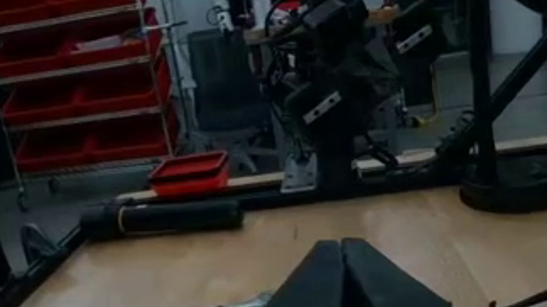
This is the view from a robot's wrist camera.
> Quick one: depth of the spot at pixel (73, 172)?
It's 3.719 m away.
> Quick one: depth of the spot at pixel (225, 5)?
It's 2.755 m away.
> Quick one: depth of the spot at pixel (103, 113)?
It's 3.608 m away.
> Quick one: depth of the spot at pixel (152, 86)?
It's 3.595 m away.
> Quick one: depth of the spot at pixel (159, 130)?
It's 3.709 m away.
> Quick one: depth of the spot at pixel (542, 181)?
It's 0.609 m away.
